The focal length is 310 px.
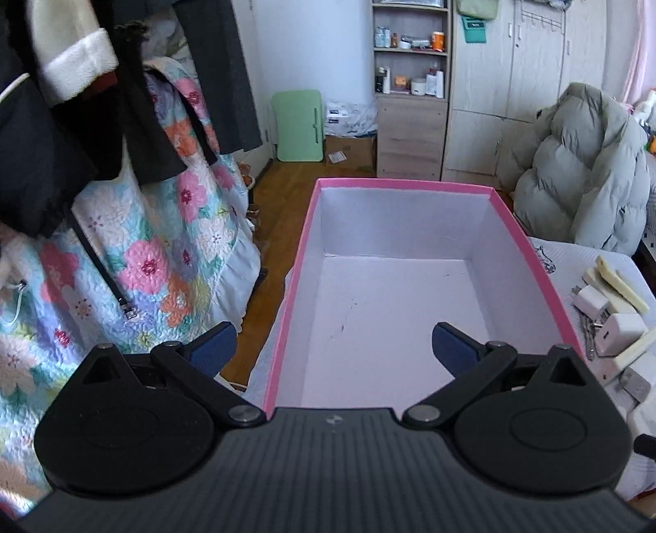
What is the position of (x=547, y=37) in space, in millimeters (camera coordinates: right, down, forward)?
(1355, -1338, 1165)

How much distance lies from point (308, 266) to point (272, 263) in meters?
1.26

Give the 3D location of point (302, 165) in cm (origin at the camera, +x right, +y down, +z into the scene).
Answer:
(-21.5, -69.8, 238.1)

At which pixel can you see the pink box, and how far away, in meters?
(529,263), 0.231 meters

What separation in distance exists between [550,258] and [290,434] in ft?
1.54

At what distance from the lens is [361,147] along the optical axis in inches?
83.93

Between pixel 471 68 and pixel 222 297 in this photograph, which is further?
pixel 471 68

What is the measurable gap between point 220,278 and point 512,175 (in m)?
1.34

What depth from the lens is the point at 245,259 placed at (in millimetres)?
1187

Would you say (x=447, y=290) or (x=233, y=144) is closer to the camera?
(x=447, y=290)

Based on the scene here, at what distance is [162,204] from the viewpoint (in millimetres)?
831

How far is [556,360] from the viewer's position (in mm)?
68

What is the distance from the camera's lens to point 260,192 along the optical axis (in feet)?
6.80

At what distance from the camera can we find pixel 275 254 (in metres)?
1.56

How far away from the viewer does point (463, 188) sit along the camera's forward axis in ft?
1.03

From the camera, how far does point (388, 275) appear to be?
367 millimetres

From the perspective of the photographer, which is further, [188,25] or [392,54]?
[392,54]

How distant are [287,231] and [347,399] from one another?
1503mm
